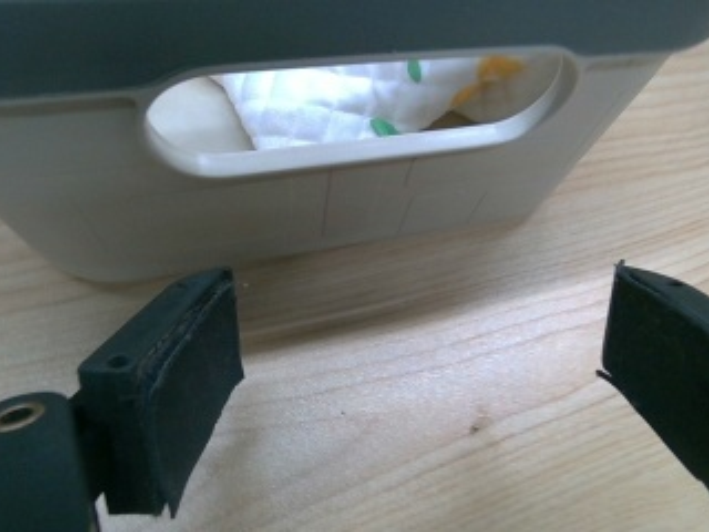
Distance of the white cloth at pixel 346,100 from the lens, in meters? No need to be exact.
I'd say 0.15 meters.

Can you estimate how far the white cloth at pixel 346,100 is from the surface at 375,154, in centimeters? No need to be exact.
That's roughly 5 centimeters.

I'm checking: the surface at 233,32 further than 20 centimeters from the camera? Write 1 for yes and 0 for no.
0

